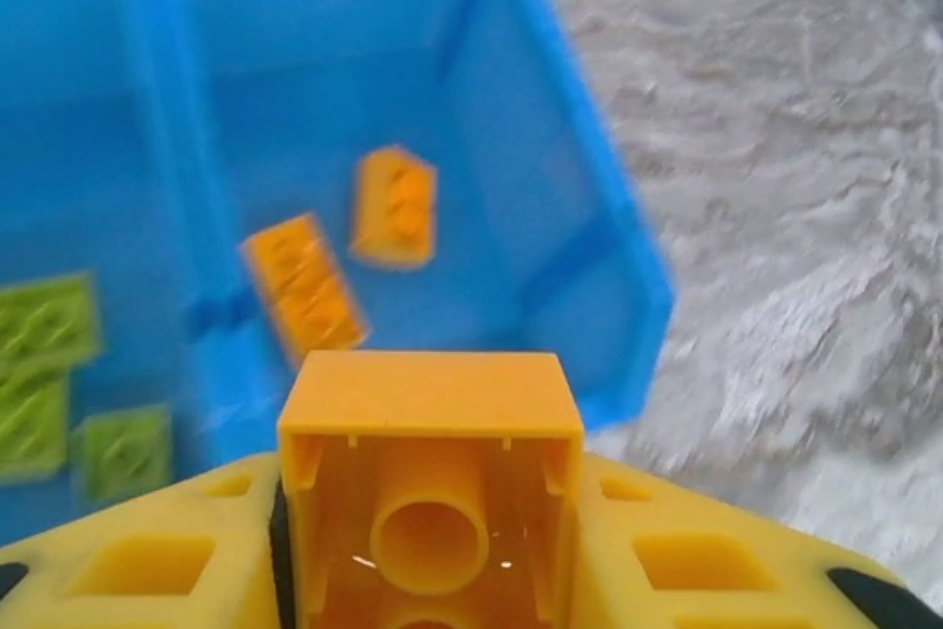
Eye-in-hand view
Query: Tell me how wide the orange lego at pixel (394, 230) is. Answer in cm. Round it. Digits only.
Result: 4
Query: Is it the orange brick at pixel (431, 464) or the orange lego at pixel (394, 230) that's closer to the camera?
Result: orange brick
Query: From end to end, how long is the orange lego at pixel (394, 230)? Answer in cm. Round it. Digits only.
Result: 6
